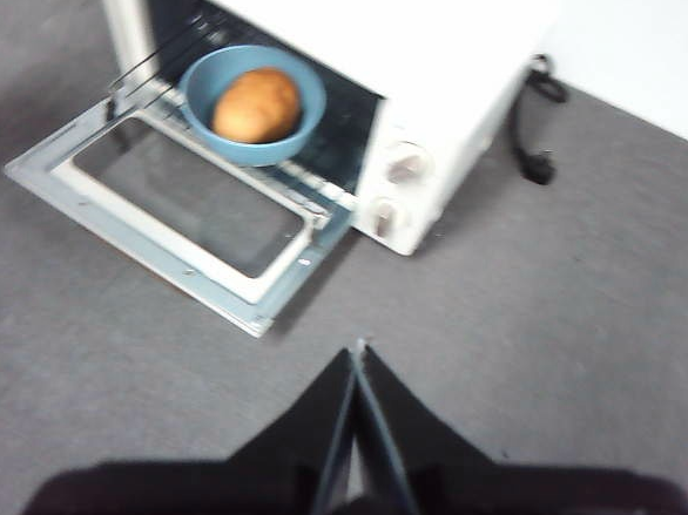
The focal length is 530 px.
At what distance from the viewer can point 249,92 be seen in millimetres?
450

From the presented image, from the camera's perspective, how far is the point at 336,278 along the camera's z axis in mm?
538

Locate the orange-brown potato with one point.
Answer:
(258,106)

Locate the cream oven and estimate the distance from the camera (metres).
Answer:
(412, 66), 0.403 metres

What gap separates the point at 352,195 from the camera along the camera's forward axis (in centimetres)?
52.7

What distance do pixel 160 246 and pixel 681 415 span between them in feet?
1.711

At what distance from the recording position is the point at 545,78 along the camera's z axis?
732 millimetres

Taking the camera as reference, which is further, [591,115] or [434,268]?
[591,115]

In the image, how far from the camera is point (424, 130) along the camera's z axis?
0.396m

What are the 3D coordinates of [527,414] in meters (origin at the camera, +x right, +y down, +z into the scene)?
(0.172, 0.147, 0.491)

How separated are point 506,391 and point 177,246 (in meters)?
0.333

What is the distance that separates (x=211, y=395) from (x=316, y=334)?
10.8 centimetres

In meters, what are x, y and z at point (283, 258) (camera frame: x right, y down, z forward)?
(-0.056, 0.001, 0.494)

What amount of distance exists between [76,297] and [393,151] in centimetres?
31.3

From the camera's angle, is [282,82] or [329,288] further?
[329,288]

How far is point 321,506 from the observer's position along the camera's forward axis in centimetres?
7.9

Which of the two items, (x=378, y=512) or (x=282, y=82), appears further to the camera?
(x=282, y=82)

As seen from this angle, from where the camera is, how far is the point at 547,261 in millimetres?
585

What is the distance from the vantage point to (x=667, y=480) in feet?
1.564
